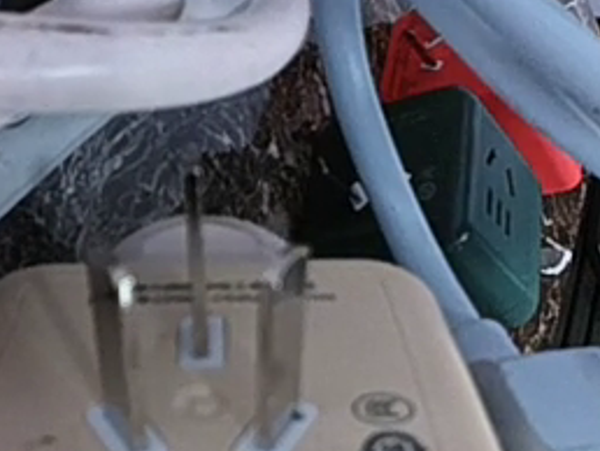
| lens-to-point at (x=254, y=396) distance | 7.0 cm |
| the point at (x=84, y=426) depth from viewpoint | 6.6 cm |
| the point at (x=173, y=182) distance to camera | 20.4 cm |
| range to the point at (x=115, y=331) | 7.0 cm |
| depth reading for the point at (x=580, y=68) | 7.3 cm |
